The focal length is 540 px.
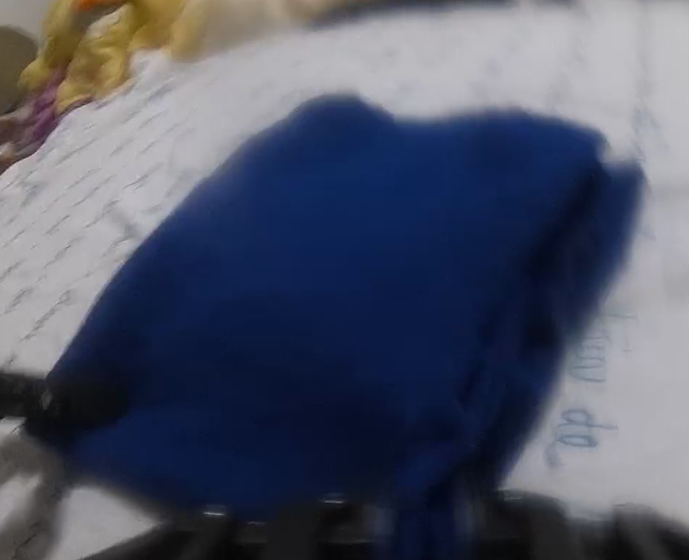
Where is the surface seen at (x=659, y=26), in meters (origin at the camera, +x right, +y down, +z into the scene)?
(0.326, -0.292, 0.468)

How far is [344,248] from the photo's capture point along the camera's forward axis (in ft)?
0.714

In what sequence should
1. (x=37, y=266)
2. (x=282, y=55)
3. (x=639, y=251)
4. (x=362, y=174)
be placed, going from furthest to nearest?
(x=282, y=55)
(x=37, y=266)
(x=362, y=174)
(x=639, y=251)

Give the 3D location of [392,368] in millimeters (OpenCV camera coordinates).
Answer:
(13, 25, 147)

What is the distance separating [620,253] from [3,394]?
240 millimetres

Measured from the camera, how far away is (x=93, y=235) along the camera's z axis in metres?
0.391

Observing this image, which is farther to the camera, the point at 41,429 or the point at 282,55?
the point at 282,55

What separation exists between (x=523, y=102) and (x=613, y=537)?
1.153 feet

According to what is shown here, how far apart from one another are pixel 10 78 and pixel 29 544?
1.951 metres

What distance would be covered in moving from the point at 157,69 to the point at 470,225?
721 millimetres

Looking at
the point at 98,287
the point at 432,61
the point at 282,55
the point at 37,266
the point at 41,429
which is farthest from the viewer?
the point at 282,55

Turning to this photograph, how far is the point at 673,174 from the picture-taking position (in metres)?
0.248

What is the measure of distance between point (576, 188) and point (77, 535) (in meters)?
0.235

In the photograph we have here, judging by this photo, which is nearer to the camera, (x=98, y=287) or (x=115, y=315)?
(x=115, y=315)

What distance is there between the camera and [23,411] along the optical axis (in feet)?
0.545

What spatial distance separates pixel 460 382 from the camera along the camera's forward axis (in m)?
0.137

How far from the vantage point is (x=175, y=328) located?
0.205 meters

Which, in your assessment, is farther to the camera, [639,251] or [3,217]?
[3,217]

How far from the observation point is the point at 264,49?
0.734 metres

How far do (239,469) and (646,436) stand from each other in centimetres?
12.5

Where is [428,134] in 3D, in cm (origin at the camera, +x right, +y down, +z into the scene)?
(4.4, -8.0, 28.3)

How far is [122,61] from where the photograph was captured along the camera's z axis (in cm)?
88.0

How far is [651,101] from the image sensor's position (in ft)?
1.060
